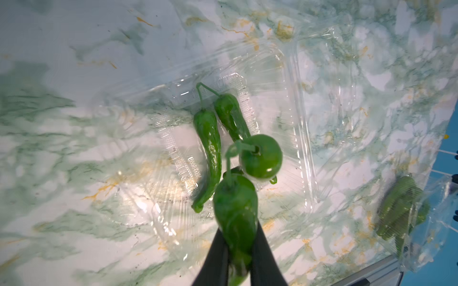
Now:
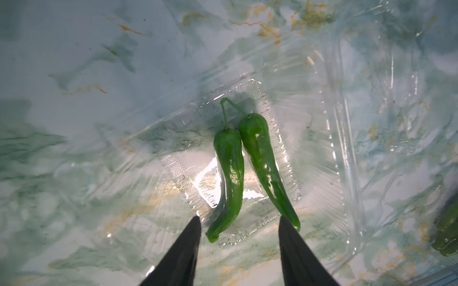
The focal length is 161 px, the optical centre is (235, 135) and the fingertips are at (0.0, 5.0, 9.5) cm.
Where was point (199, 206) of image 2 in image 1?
[186, 177]
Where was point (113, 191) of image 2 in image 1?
[109, 156]
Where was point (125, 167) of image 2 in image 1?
[124, 135]
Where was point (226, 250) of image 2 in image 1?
[206, 224]
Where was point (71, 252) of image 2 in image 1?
[58, 215]
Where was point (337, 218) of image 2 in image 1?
[301, 200]
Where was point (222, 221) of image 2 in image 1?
[205, 193]
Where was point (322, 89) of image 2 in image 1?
[288, 88]
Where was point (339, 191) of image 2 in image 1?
[301, 175]
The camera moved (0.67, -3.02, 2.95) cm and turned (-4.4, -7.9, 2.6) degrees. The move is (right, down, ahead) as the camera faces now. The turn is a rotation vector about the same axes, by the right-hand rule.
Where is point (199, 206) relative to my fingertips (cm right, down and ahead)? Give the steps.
Same point in image 1: (186, 177)
Lens distortion: small
Corrected for the turn = (186, 177) rotated by (4.4, 7.9, -2.6) degrees = (212, 165)
Shift in y = 165 - 206 = -41 px
Pixels from centre = 165 - 135 = 30 px
Depth = (focal length * move down - pixels from centre * move ahead) / shift = (161 * (-3.02) - 30 * 2.95) / (-41) = (-486.22 - 88.5) / (-41) = -574.72 / (-41) = 14.0 cm
Right of the camera: about -3.2 cm
Down from the camera: about 5.8 cm
Offset = (right, down, depth) - fingertips = (-3.2, 5.8, 14.0) - (0.0, 5.0, 9.5) = (-3.2, 0.8, 4.5) cm
Between the fingers? no
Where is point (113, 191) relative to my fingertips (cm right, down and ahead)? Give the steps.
Same point in image 1: (109, 156)
Lens distortion: small
Corrected for the turn = (109, 156) rotated by (4.4, 7.9, -2.6) degrees = (143, 147)
Shift in y = 147 - 191 = -44 px
Pixels from centre = 147 - 135 = 12 px
Depth = (focal length * move down - pixels from centre * move ahead) / shift = (161 * (-3.02) - 12 * 2.95) / (-44) = (-486.22 - 35.4) / (-44) = -521.62 / (-44) = 11.9 cm
Right of the camera: about -9.2 cm
Down from the camera: about 3.9 cm
Offset = (right, down, depth) - fingertips = (-9.2, 3.9, 11.9) - (0.0, 5.0, 9.5) = (-9.2, -1.1, 2.4) cm
Between the fingers? no
